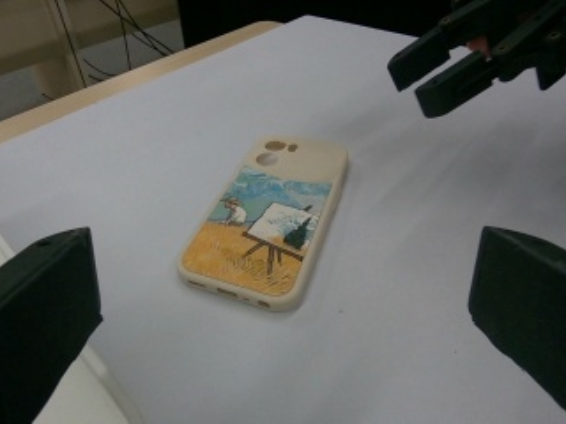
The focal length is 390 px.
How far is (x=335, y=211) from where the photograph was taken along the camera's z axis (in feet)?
0.960

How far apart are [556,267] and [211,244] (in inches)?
8.04

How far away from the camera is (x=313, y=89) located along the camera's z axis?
1.456 feet

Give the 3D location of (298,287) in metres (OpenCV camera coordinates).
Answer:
(0.008, 0.044, 0.227)

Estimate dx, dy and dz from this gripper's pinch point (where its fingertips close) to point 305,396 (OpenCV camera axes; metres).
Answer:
(0.010, 0.084, 0.076)

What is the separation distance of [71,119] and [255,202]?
0.253 meters

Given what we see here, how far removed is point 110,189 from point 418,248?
0.787ft

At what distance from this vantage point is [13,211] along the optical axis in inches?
11.21

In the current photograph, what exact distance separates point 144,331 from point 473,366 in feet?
0.583

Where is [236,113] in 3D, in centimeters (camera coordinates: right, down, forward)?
(-5.0, -10.3, 40.2)

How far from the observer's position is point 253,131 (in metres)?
0.376

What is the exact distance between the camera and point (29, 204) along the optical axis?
291 millimetres

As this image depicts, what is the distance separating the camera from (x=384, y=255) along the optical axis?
0.856 ft

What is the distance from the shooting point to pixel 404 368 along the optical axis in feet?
0.667

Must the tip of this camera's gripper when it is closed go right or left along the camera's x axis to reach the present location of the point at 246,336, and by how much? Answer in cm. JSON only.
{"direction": "left", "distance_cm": 2.1}

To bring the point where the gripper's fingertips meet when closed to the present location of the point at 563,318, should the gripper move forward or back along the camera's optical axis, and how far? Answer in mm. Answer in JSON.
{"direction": "back", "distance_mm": 47}

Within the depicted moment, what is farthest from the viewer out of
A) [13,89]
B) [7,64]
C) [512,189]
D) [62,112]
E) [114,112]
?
[13,89]

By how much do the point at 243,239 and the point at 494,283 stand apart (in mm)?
185

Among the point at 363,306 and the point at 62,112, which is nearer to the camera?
the point at 363,306

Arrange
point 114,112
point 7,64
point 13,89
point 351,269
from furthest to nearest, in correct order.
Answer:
point 13,89 > point 7,64 > point 114,112 > point 351,269

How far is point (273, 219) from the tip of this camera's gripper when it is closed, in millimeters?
152

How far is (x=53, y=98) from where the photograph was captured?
1.804 m

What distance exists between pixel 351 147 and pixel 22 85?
7.526 ft

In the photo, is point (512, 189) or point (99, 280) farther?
point (512, 189)

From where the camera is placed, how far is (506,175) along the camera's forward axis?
0.327m

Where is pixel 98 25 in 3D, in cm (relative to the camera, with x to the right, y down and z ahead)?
(-75.0, -75.8, 149.4)
